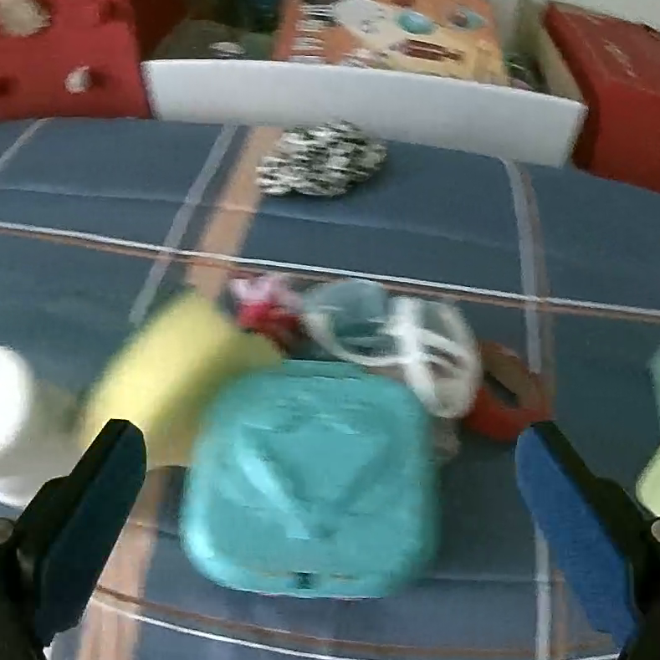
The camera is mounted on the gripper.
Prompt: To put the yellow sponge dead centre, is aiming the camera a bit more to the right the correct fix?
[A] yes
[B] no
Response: B

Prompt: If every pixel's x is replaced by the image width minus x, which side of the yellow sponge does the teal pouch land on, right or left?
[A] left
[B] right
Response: A

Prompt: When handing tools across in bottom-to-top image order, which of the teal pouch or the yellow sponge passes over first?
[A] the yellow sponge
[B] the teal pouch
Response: B

